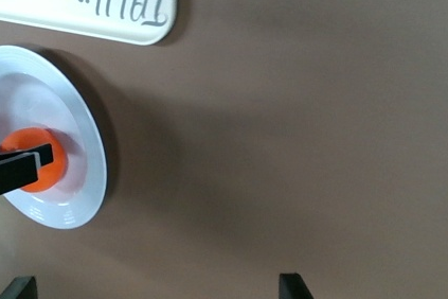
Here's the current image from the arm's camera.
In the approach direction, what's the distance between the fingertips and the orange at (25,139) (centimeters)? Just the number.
29.1
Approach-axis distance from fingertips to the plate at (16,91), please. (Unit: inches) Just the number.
12.5
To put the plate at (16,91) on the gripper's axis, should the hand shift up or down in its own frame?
up
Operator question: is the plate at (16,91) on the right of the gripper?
no
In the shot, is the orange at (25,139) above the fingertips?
yes
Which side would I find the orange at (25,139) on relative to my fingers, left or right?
left
